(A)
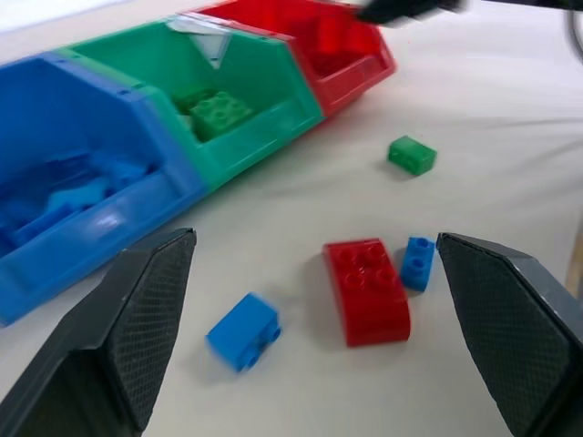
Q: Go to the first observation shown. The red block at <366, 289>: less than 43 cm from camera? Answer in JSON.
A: {"value": true}
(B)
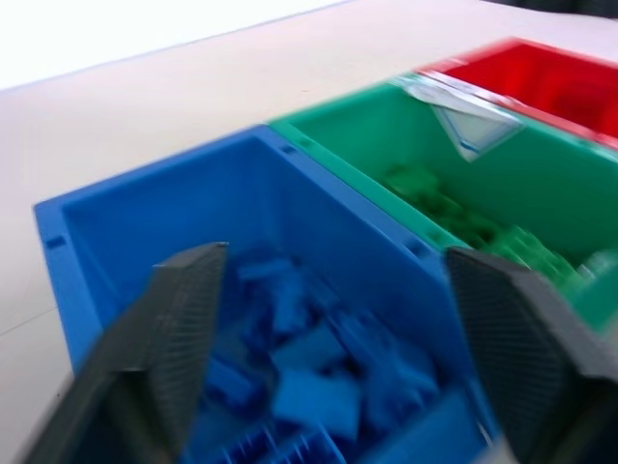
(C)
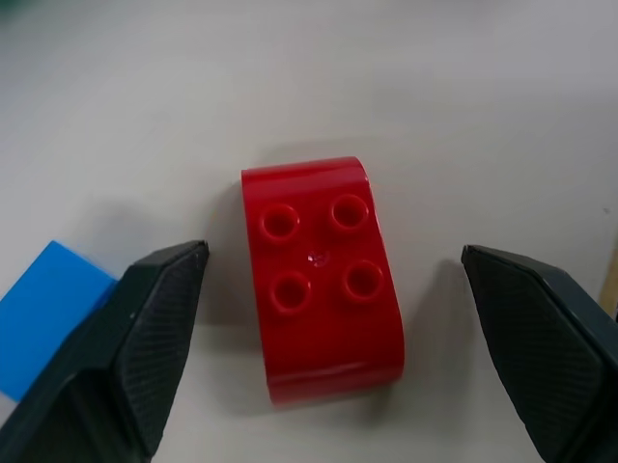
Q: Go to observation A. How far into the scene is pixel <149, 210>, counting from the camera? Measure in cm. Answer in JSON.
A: {"value_cm": 20.6}
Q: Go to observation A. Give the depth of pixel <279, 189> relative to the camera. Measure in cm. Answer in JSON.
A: {"value_cm": 26.2}
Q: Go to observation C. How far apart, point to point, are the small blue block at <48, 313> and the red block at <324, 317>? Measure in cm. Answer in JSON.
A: {"value_cm": 6.8}
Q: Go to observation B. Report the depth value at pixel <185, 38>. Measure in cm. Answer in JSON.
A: {"value_cm": 55.1}
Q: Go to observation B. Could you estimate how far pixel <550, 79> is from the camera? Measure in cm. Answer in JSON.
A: {"value_cm": 30.1}
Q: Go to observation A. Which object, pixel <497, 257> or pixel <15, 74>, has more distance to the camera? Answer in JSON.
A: {"value": "pixel <15, 74>"}
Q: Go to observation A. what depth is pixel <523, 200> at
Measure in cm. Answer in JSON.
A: {"value_cm": 23.9}
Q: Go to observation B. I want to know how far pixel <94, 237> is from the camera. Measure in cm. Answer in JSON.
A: {"value_cm": 18.1}
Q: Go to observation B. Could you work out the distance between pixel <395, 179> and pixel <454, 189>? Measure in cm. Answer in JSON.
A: {"value_cm": 4.2}
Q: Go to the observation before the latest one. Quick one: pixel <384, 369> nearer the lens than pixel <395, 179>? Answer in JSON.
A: {"value": true}
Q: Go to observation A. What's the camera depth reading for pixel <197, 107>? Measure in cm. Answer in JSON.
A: {"value_cm": 25.8}
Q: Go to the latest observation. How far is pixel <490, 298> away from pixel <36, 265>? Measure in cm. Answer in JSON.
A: {"value_cm": 11.2}
